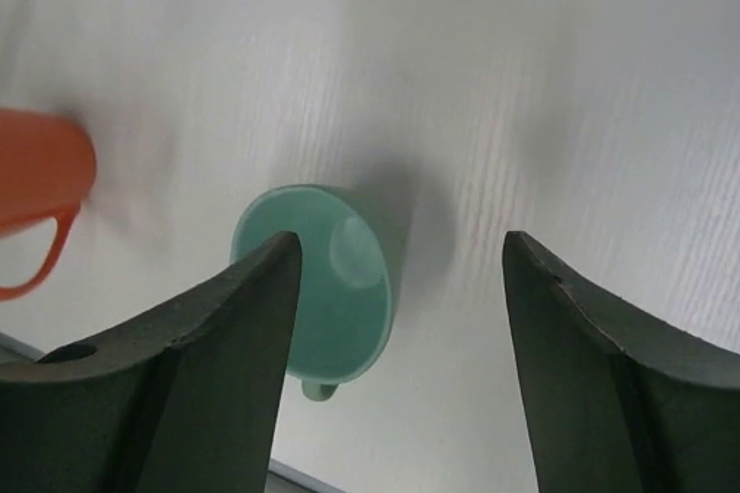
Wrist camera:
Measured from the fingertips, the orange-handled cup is 278 mm away.
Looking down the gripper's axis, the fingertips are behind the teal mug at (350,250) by 86 mm.
